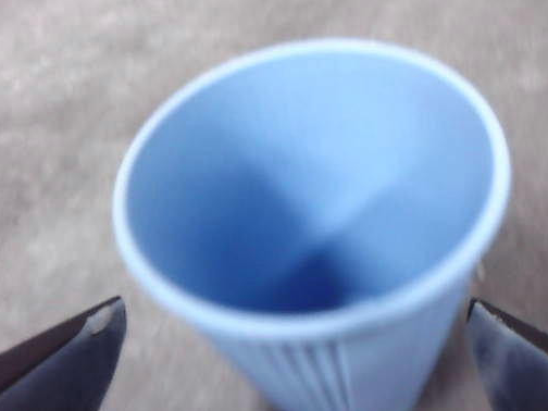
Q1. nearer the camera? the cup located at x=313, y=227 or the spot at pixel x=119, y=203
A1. the spot at pixel x=119, y=203

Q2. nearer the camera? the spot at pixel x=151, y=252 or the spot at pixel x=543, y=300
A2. the spot at pixel x=151, y=252

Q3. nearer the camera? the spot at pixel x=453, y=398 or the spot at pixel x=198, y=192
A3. the spot at pixel x=198, y=192

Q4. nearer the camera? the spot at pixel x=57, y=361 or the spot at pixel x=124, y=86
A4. the spot at pixel x=57, y=361

